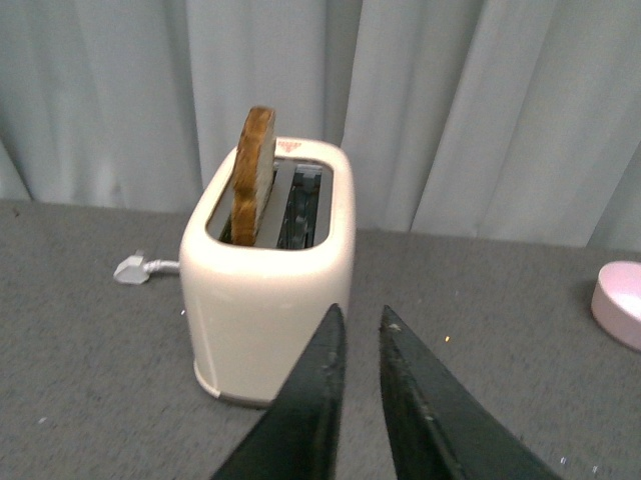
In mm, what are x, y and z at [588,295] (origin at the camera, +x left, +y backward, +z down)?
(-341, -503, 63)

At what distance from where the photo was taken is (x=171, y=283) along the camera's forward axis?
0.474 meters

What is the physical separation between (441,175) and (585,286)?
0.779ft

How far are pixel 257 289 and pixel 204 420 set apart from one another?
151mm

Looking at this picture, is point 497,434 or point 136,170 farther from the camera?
point 136,170

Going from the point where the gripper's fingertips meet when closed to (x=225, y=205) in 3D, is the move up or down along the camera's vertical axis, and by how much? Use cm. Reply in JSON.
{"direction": "up", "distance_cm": 5.1}

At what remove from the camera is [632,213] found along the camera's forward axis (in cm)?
56.7

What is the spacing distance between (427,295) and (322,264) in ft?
0.845

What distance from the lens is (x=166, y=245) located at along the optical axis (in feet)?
1.750

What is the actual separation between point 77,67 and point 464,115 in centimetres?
47.9

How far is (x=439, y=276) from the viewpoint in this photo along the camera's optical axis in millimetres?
516

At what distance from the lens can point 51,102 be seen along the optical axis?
1.721ft

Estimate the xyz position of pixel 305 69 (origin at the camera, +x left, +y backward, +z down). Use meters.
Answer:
(0.016, -0.466, -0.207)

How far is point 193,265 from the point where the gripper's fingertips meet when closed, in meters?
0.193

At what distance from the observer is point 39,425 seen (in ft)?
1.069

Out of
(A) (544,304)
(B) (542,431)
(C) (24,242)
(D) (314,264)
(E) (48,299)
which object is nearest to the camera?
(D) (314,264)

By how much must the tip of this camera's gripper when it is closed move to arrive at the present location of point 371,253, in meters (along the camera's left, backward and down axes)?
(-0.059, -0.445, -0.008)

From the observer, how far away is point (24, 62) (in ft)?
1.630

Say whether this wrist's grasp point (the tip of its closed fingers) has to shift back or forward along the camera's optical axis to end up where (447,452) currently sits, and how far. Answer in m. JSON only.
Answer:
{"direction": "back", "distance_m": 0.042}

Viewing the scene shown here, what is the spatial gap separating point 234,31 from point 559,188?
460 mm

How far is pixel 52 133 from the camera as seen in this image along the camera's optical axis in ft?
1.804

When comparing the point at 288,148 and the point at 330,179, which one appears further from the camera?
the point at 288,148

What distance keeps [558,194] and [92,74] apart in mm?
628

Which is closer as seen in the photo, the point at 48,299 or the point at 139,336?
the point at 139,336

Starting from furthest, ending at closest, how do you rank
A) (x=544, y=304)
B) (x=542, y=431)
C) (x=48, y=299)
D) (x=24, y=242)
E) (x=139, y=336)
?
(x=24, y=242)
(x=544, y=304)
(x=48, y=299)
(x=139, y=336)
(x=542, y=431)

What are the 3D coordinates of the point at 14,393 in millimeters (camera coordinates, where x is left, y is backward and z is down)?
(268, -348, 130)

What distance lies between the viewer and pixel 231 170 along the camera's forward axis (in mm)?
360
